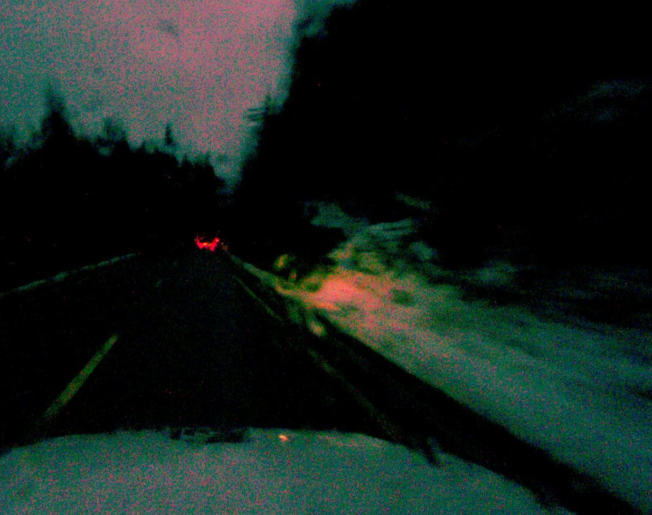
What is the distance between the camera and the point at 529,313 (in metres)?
7.60

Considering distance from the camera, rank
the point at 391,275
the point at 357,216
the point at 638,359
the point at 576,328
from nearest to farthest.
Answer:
the point at 638,359, the point at 576,328, the point at 391,275, the point at 357,216

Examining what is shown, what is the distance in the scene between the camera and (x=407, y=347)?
7.45m

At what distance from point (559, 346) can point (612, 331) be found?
1.63 feet

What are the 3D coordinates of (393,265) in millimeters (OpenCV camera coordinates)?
(1479, 170, 13022)

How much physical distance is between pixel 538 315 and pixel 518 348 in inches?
34.1

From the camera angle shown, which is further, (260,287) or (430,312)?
(260,287)

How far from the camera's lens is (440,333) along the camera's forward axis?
8.20m

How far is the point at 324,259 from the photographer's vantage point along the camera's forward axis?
562 inches

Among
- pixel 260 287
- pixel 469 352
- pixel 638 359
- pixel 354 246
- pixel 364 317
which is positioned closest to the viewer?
pixel 638 359

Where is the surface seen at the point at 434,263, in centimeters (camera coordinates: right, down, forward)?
(214, 8, 1163)

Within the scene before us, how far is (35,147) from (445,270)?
44062 millimetres

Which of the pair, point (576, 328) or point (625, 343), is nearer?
point (625, 343)

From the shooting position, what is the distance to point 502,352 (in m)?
6.87

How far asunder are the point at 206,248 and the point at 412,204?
5185 centimetres

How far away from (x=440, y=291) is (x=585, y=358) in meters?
4.23

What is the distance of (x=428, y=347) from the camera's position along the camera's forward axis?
24.9 feet

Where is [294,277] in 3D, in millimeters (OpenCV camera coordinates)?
(-950, 548, 14709)

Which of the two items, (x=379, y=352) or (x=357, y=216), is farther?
(x=357, y=216)

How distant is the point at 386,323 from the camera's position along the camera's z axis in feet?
30.2

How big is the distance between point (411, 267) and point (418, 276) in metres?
0.82

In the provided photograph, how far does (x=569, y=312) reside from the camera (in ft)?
22.9

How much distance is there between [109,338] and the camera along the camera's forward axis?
7.40 metres
